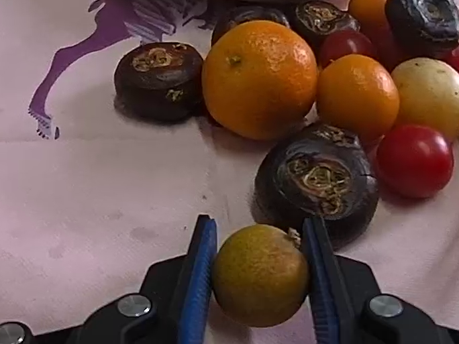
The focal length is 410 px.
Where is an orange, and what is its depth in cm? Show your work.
Pixel: (258, 77)
Opposite edges: (236, 133), (283, 26)
Size in the image = √((283 − 236)² + (133 − 26)²) = 117 px
Actual size ≈ 4.6 cm
Distance = focal length × actual size ÷ size in the image = 410 × 4.6 ÷ 117 = 16.1 cm
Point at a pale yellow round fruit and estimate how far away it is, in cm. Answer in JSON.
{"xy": [433, 92], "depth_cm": 16.6}
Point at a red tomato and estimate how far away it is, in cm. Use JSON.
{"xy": [415, 159], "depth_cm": 14.6}
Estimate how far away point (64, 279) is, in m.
0.12
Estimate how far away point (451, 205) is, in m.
0.15
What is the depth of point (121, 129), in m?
0.17
